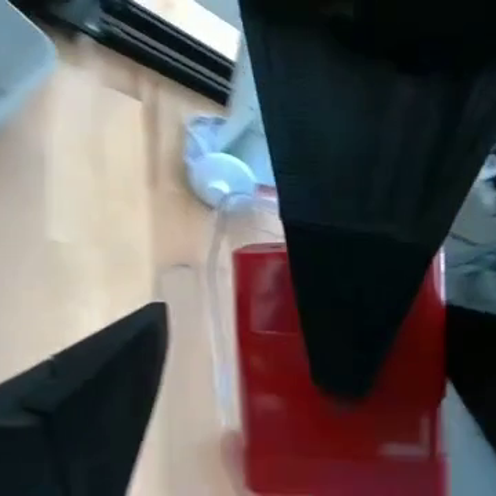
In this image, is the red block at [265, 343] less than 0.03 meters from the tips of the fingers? Yep
